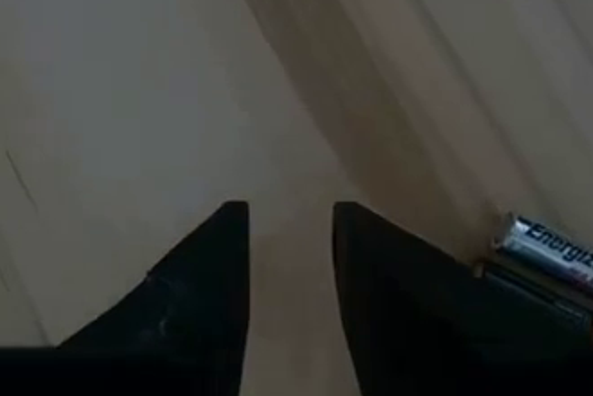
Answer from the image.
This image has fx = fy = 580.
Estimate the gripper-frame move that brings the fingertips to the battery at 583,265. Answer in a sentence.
The fingertips need to go 0.090 meters right, 0.039 meters down and 0.046 meters forward.

